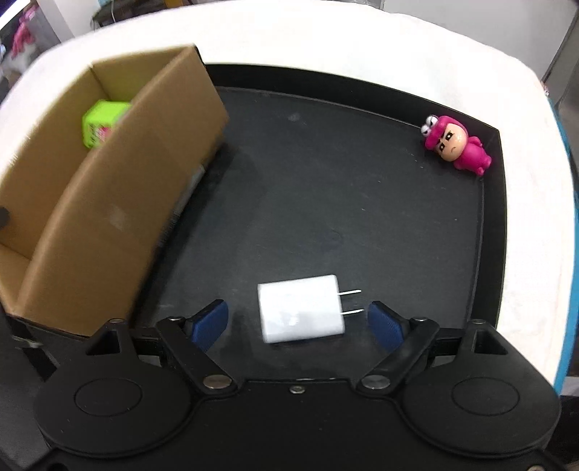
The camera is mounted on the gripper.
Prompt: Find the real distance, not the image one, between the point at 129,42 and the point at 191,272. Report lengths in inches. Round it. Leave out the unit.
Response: 21

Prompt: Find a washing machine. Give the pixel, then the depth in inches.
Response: Not found.

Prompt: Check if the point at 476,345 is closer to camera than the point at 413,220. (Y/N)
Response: Y.

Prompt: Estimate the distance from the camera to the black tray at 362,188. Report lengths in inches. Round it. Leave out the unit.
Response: 8

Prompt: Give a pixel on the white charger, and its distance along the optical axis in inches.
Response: 300,313, 6 inches

